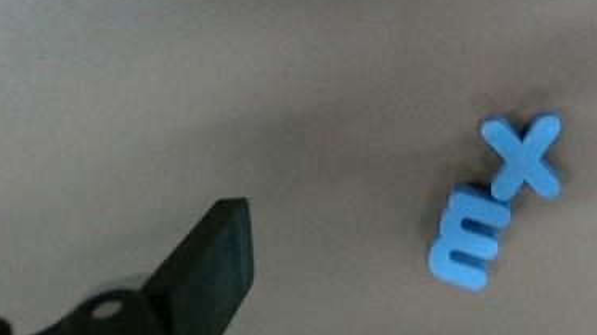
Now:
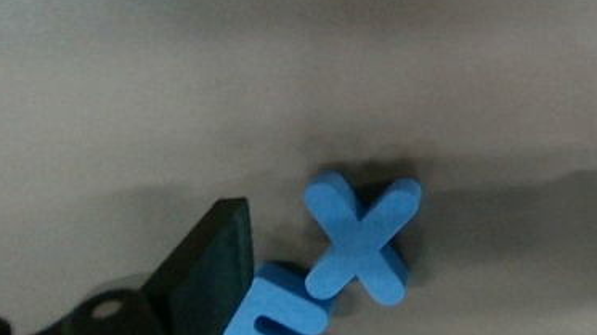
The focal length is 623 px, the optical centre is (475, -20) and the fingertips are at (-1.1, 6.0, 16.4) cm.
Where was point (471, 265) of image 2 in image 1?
out of view
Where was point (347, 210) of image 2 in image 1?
[513, 137]
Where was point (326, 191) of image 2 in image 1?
[496, 127]
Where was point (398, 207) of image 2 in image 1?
[548, 127]
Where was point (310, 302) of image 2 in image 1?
[496, 203]
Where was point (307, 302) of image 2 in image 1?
[494, 204]
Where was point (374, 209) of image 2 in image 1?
[531, 132]
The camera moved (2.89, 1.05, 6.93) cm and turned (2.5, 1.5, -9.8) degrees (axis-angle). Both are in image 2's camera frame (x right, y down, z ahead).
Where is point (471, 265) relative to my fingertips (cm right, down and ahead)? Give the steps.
Same point in image 1: out of view, so can't triangulate
Depth by eye ~ 16.2 cm
Right of the camera = (x - centre x) * depth / focal length = (471 - 475) * 16.2 / 623 = -0.1 cm
Down from the camera = (y - centre y) * depth / focal length = (265 - (-20)) * 16.2 / 623 = 7.4 cm
Offset = (right, down, depth) - fingertips = (-0.1, 7.4, 16.2) - (-1.1, 6.0, 16.4) = (1.0, 1.4, -0.2) cm
Between the fingers? maybe
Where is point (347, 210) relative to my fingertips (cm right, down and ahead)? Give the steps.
Same point in image 1: (513, 137)
Lens distortion: small
Corrected for the turn = (513, 137) rotated by (-2.5, -1.5, 9.8) degrees = (467, 169)
Disparity in x = 467 - 347 = 120 px
Pixels from centre = 467 - 475 = -8 px
Depth = (focal length * move right - pixels from centre * move ahead) / disparity = (623 * 2.89 - (-8) * 6.93) / 120 = (1800.47 - (-55.44)) / 120 = 1855.91 / 120 = 15.5 cm
Right of the camera = (x - centre x) * depth / focal length = (347 - 475) * 15.5 / 623 = -3.2 cm
Down from the camera = (y - centre y) * depth / focal length = (210 - (-20)) * 15.5 / 623 = 5.7 cm
Offset = (right, down, depth) - fingertips = (-3.2, 5.7, 15.5) - (-1.1, 6.0, 16.4) = (-2.1, -0.3, -0.9) cm
Between the fingers? maybe
